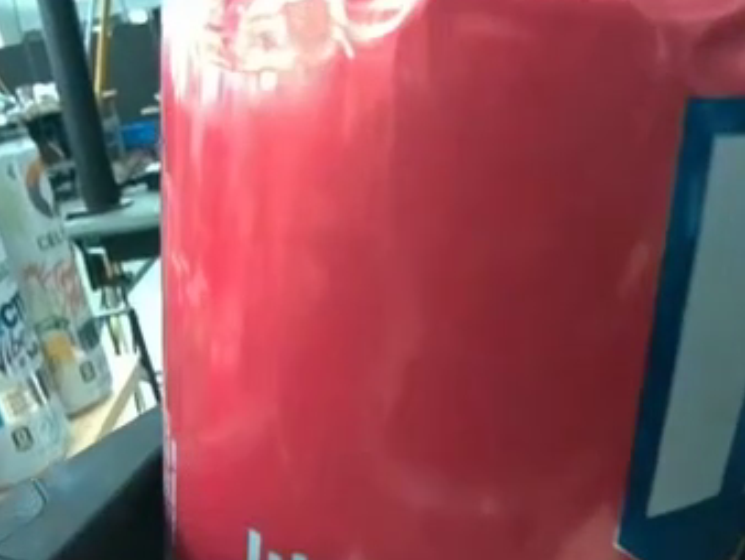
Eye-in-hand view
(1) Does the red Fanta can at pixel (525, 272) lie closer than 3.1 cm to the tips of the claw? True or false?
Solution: False.
